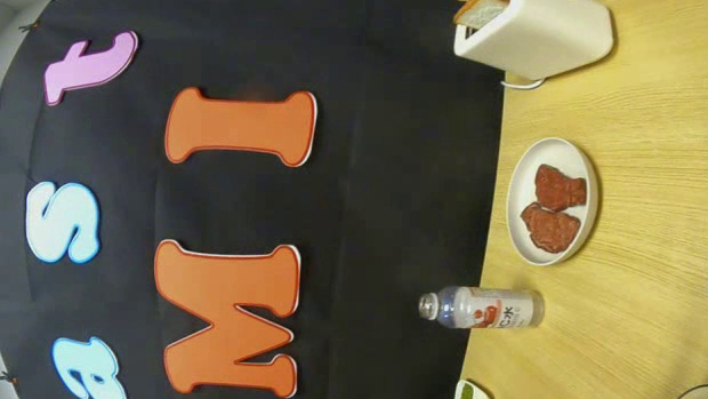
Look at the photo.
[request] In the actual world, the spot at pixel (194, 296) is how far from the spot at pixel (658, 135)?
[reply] approx. 80.7 centimeters
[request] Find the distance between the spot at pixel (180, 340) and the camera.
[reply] approx. 65.7 centimeters
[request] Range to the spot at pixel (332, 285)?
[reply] approx. 70.3 centimeters
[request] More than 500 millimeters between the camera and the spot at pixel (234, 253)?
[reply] yes
